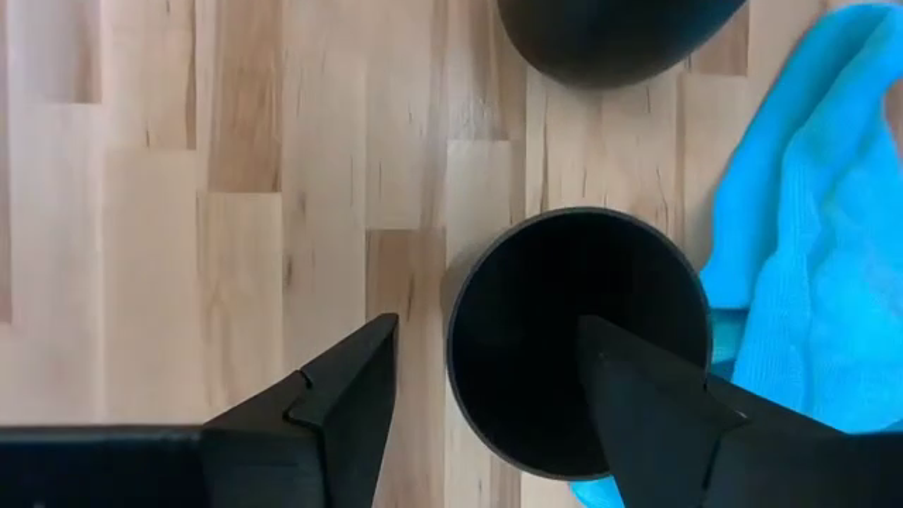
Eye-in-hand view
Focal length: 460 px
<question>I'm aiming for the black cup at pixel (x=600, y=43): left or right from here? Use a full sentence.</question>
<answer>Aligning the TCP with the black cup at pixel (x=600, y=43) requires a shift to the right.</answer>
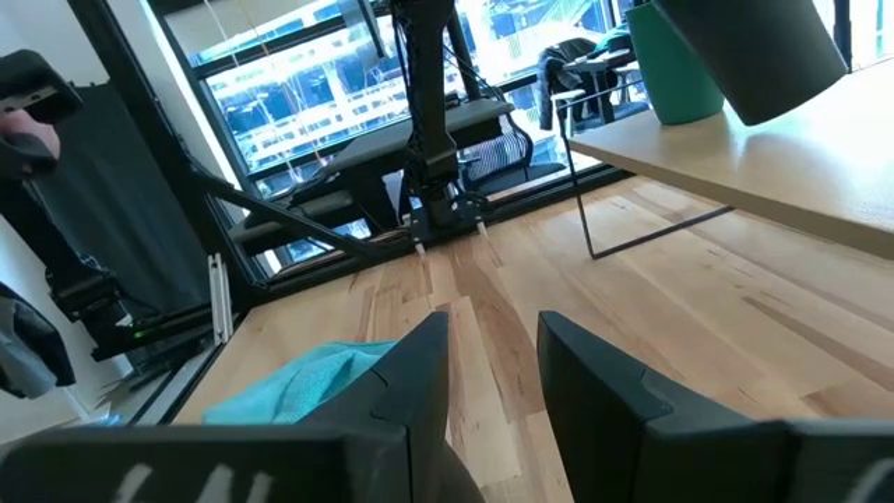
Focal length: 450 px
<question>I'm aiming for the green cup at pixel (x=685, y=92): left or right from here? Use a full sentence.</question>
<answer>Aligning the TCP with the green cup at pixel (x=685, y=92) requires a shift to the right.</answer>
